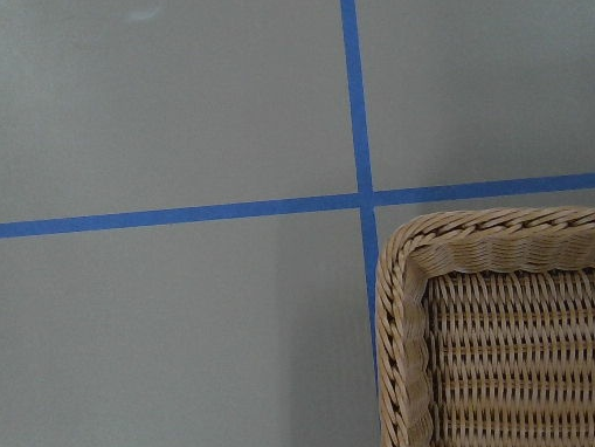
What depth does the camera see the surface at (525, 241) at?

32.1 centimetres.

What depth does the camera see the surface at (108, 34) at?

38.9 centimetres.

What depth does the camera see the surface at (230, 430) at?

36.7 centimetres.

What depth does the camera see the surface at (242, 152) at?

38.1 centimetres.

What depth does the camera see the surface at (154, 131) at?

38.4 centimetres.

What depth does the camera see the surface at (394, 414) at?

30.0 centimetres.

